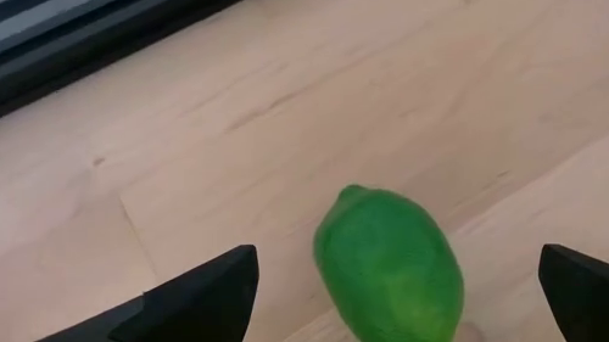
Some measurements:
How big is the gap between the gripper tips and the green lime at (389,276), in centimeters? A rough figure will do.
Approx. 1 centimeter
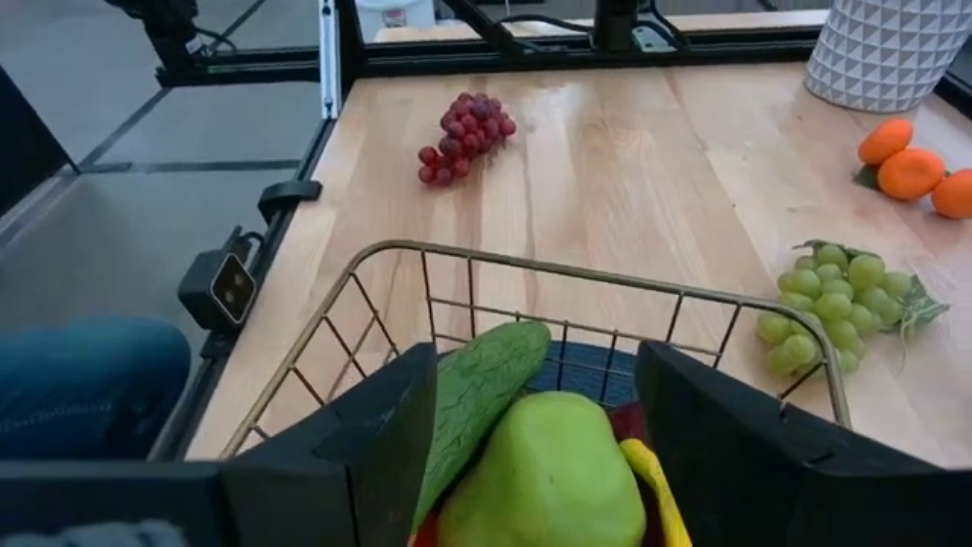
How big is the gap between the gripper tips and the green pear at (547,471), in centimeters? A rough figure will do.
Approx. 9 centimeters
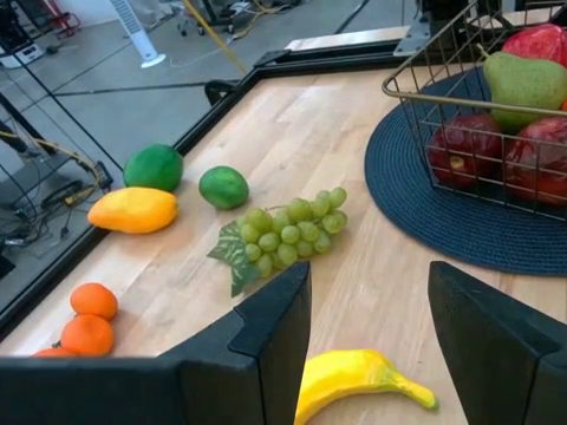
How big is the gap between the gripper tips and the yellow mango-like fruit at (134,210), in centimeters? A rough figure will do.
Approx. 44 centimeters
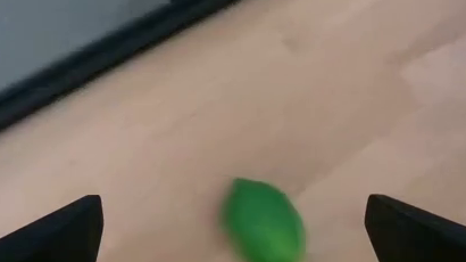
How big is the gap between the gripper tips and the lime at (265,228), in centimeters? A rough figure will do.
Approx. 12 centimeters
